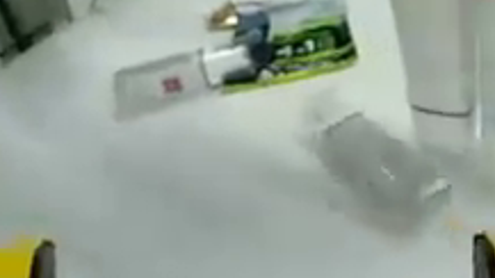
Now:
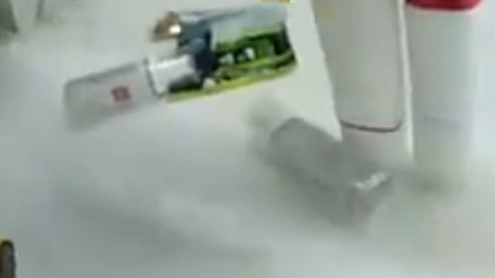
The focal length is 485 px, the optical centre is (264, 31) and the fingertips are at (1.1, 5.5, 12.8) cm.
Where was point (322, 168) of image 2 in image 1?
[378, 171]
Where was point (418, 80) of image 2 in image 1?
[488, 73]
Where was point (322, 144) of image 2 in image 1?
[381, 144]
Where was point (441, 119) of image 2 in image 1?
out of view
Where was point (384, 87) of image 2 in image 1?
[459, 73]
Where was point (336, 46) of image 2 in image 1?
[411, 27]
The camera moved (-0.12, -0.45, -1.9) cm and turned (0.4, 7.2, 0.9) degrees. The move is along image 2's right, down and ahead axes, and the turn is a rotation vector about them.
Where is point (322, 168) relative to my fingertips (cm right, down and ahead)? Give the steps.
Same point in image 1: (378, 171)
Lens distortion: small
Corrected for the turn = (378, 171) rotated by (-0.4, -7.2, -0.9) degrees = (318, 170)
Disparity in x = 318 - 322 = -4 px, too small to triangulate
Estimated depth ≈ 27.3 cm
Right of the camera ≈ 3.4 cm
Down from the camera ≈ 8.0 cm
From the fingertips = (right, down, depth) - fingertips = (3.4, 8.0, 27.3) - (1.1, 5.5, 12.8) = (2.3, 2.5, 14.5) cm
If I closed now, would that point be between the fingertips? no
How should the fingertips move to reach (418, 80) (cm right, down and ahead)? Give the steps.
Same point in image 1: (488, 73)
Lens distortion: too large to triangulate
Estimated depth ≈ 24.1 cm
Right of the camera ≈ 8.0 cm
Down from the camera ≈ 2.6 cm
From the fingertips = (right, down, depth) - fingertips = (8.0, 2.6, 24.1) - (1.1, 5.5, 12.8) = (6.9, -2.9, 11.3) cm
If I closed now, would that point be between the fingertips? no
